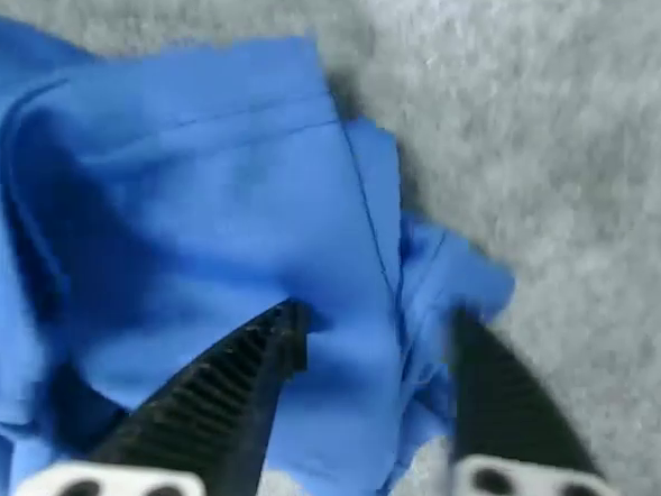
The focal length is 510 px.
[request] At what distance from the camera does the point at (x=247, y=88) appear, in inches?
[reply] It's 4.9 inches away.
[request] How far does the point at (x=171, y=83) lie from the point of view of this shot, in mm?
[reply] Roughly 124 millimeters.
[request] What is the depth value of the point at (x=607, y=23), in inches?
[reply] 4.7 inches.
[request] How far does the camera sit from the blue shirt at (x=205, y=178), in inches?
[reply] The depth is 5.3 inches.
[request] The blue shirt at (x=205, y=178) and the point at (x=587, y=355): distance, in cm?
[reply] My estimate is 13.0 centimeters.
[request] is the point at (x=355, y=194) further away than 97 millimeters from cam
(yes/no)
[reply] Yes.
